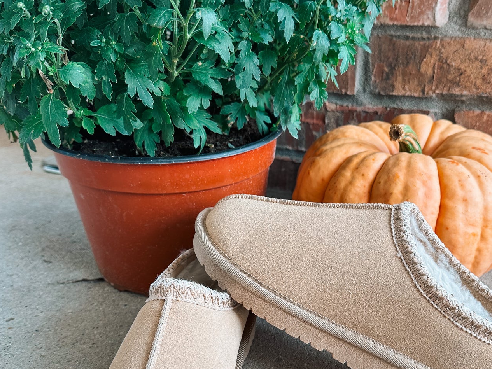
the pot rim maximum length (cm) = 22.5
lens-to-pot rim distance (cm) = 64.6
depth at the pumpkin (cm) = 69.4
